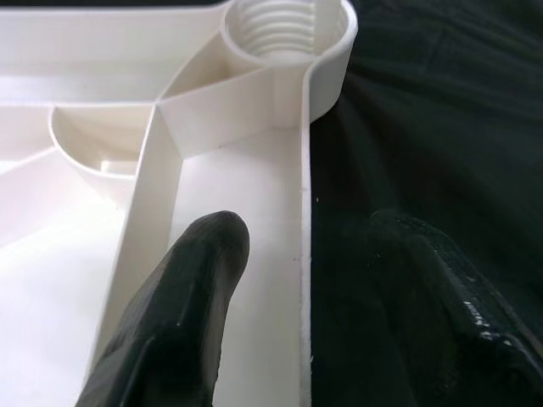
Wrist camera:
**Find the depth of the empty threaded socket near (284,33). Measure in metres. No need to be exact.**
It's about 0.20 m away.

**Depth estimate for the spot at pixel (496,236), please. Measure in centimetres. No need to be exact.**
Its depth is about 15 cm.

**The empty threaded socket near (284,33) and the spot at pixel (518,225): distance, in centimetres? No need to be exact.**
~16 cm

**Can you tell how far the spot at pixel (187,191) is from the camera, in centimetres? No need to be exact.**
17 cm or so.

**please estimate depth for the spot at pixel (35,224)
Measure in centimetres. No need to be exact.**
Looks like 15 cm.

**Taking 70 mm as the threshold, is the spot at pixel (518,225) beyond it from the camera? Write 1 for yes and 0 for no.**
1

